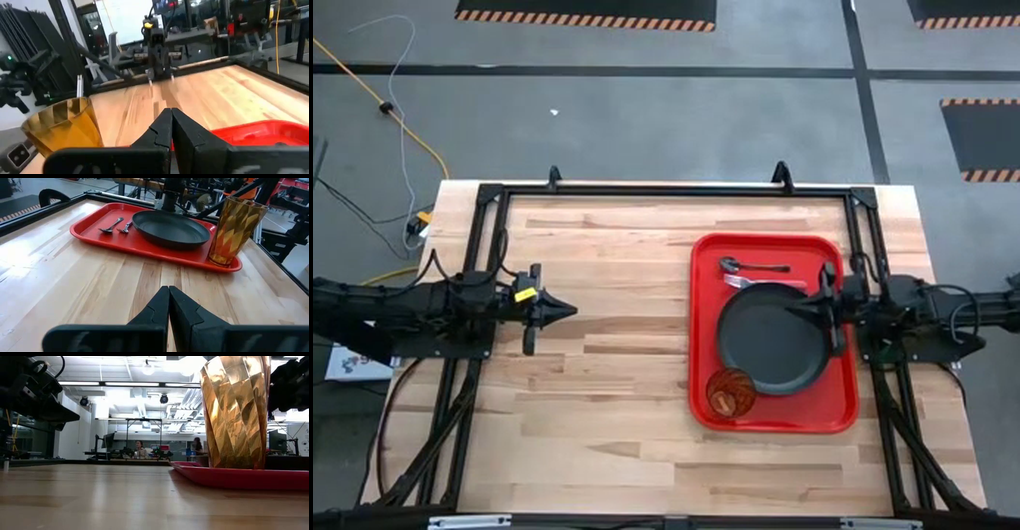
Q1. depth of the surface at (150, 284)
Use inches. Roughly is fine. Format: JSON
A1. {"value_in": 12}

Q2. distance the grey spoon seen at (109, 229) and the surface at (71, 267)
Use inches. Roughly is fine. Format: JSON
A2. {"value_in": 7}

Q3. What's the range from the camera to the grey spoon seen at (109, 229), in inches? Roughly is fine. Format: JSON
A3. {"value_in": 18}

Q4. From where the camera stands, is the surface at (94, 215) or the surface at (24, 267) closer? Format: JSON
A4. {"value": "surface at (24, 267)"}

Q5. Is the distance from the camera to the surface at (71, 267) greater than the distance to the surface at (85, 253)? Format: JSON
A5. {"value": false}

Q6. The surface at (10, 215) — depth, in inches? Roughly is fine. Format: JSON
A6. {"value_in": 88}

